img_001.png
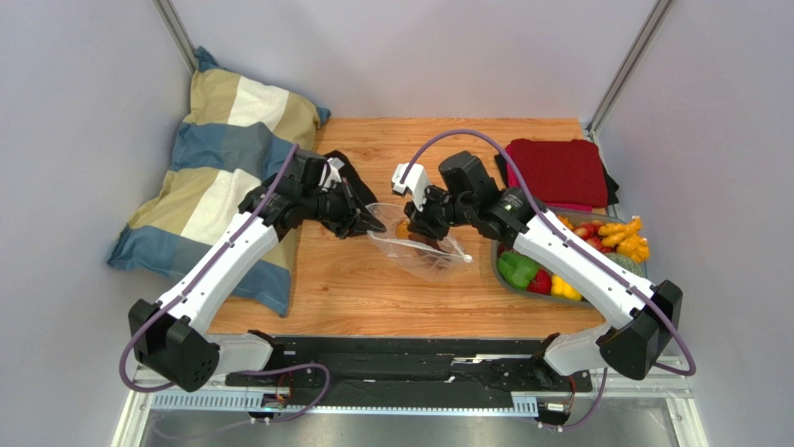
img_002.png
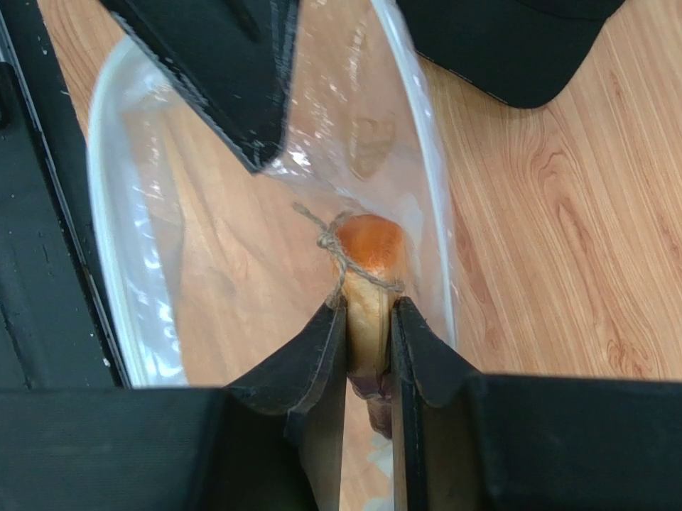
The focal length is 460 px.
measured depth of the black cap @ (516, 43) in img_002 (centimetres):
35.7
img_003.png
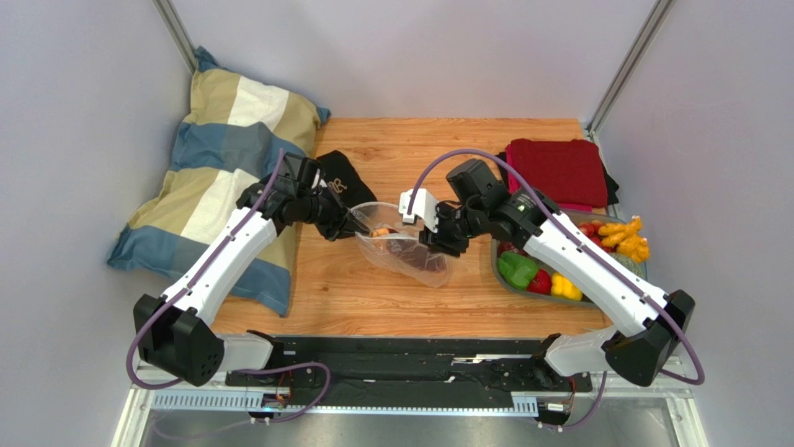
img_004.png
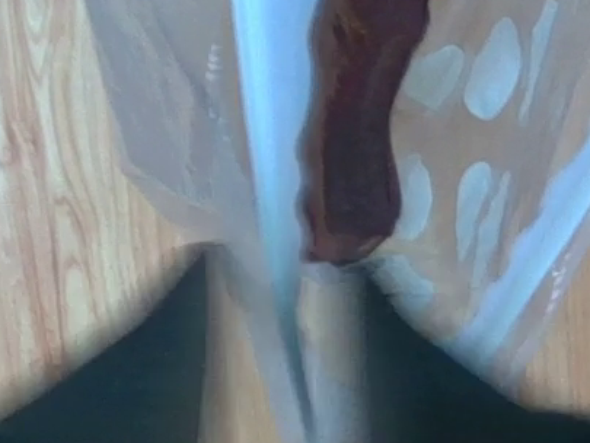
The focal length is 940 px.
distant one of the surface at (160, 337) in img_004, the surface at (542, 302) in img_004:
surface at (542, 302) in img_004
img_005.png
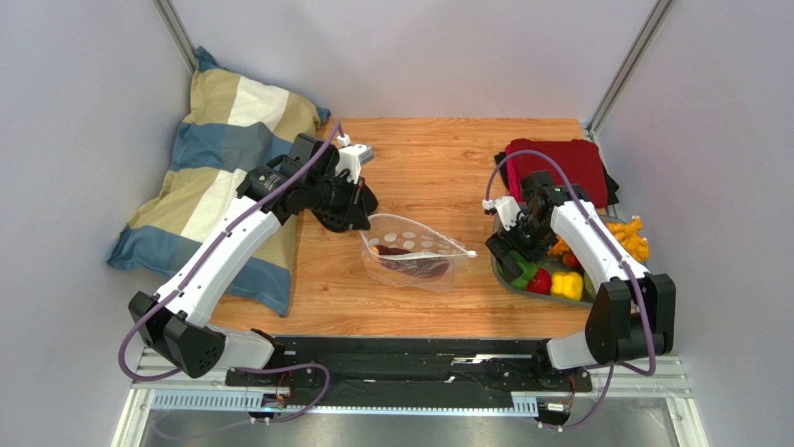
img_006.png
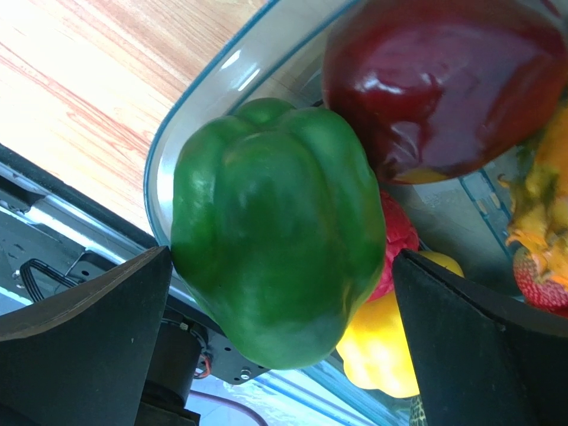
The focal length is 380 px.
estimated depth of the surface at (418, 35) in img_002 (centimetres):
36.5
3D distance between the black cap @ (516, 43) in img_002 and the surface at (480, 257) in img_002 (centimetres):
17.5
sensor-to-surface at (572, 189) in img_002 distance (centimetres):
38.5
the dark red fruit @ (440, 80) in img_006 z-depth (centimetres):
11.7
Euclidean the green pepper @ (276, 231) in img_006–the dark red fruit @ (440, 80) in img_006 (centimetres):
6.9
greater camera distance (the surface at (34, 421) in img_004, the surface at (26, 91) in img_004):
surface at (26, 91) in img_004
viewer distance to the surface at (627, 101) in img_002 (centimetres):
38.7
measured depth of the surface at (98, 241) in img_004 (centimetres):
36.8
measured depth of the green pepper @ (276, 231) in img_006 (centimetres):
11.2
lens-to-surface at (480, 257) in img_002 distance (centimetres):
38.2
